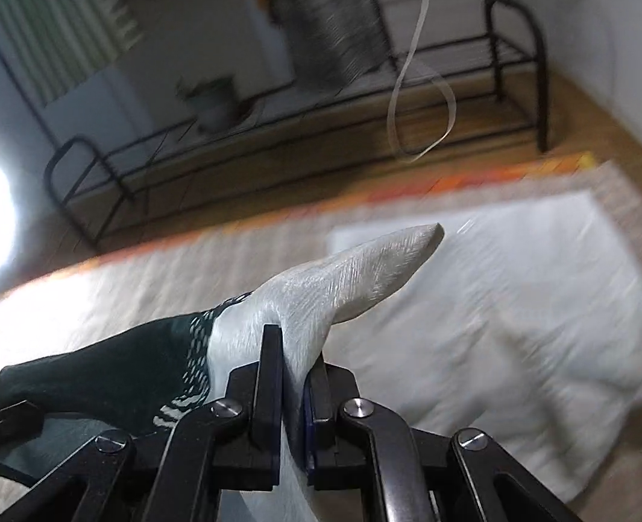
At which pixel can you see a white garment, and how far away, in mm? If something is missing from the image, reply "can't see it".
522,319, 212 millimetres
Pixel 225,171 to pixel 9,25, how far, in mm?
868 millimetres
